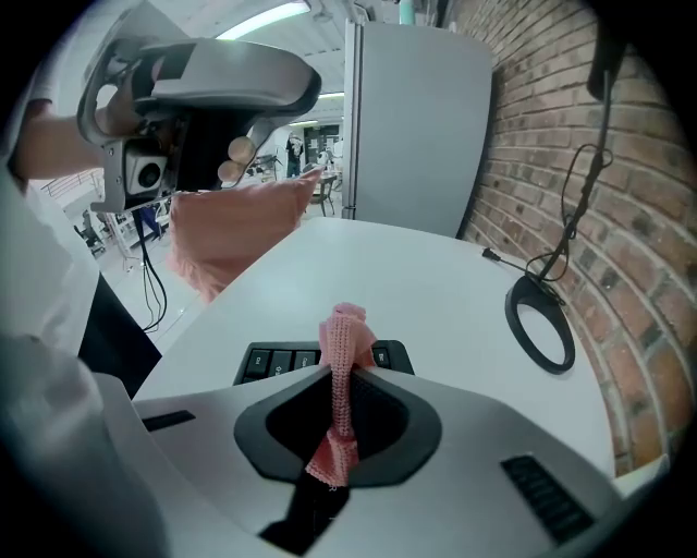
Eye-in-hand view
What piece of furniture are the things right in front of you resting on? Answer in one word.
Table
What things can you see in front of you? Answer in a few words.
Keyboard, pink fabric, black ring-based stand, hand-held gripper
Depth estimate for the cloth at column 344, row 359, please.
approximately 9.7 centimetres
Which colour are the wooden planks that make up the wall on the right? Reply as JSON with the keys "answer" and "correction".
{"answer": null, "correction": "The wall on the right is made of bricks, not wooden planks."}
